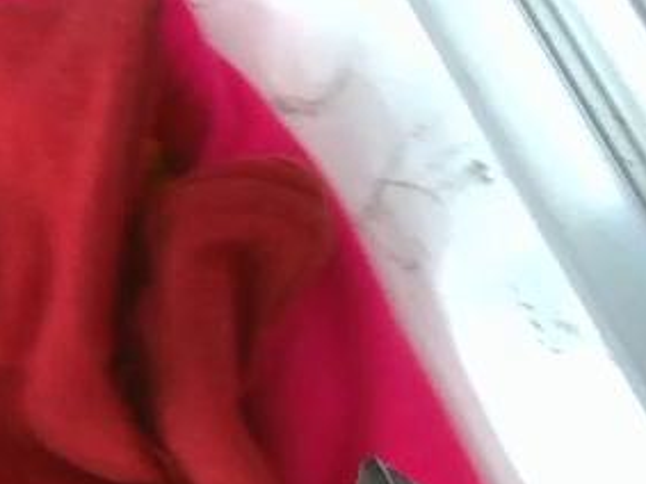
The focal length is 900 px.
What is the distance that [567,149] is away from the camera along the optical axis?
20.9 centimetres

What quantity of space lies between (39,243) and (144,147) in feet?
0.096

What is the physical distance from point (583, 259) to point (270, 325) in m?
0.069

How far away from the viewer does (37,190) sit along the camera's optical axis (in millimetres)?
174

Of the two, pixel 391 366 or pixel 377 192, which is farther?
pixel 377 192

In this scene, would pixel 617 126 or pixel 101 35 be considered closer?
pixel 101 35

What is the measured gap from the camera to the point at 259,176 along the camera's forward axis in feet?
0.612

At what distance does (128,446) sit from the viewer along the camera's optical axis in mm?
160

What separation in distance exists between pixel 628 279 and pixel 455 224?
3.7cm

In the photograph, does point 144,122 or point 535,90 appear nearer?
point 144,122

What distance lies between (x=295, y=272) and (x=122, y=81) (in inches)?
2.03

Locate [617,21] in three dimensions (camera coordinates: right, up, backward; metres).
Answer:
(0.063, 0.047, -0.215)

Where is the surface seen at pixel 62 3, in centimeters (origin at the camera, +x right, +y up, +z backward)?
(-5.4, 4.9, -18.6)

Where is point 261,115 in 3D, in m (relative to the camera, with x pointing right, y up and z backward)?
(-0.014, 0.028, -0.206)

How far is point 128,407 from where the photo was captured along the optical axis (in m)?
0.165

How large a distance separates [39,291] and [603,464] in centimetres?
11.7

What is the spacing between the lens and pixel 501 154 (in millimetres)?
201

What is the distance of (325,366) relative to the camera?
184 millimetres

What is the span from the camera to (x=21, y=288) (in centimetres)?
16.8

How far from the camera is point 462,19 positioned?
0.719 ft

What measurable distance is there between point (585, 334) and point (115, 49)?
11.1cm
